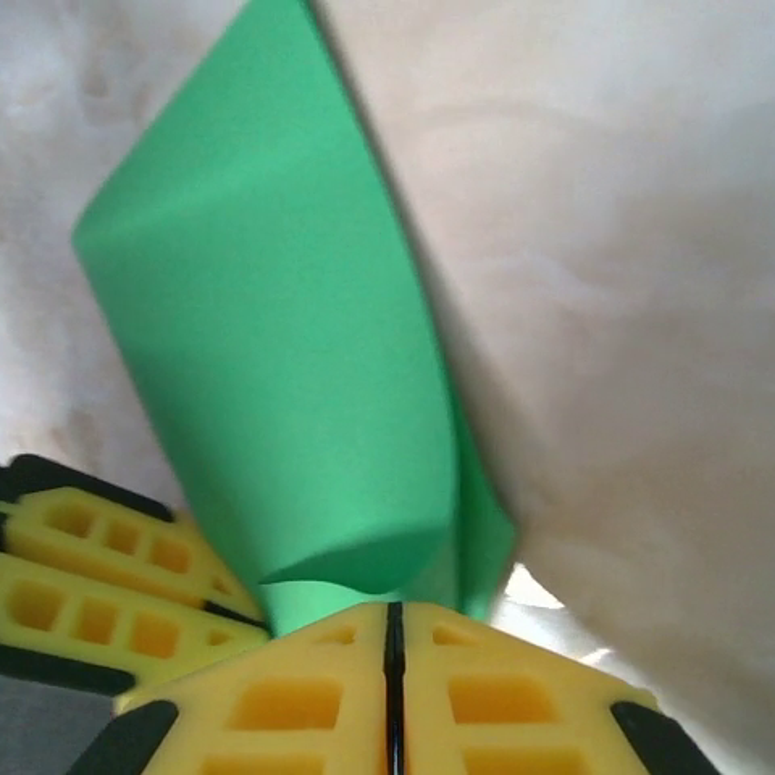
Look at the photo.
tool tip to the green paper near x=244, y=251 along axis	5.6 centimeters
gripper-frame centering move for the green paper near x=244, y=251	left: 3.0 centimeters, up: 4.4 centimeters
